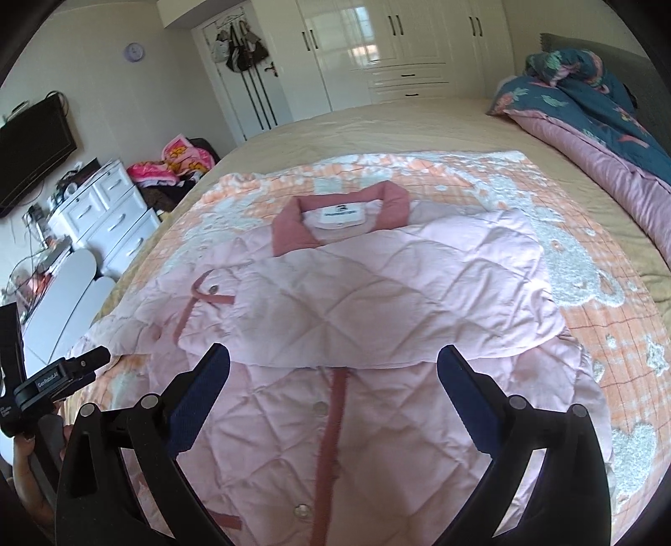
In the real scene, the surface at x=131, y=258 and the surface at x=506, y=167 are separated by 171 centimeters, point to point.
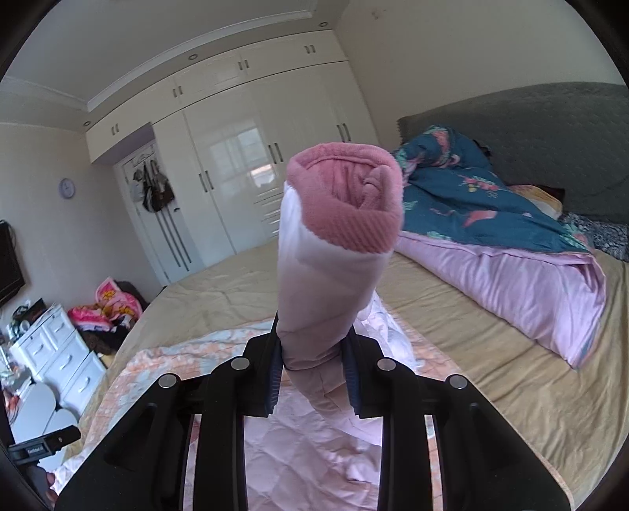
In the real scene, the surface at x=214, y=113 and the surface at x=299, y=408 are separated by 267 centimeters, point to point.
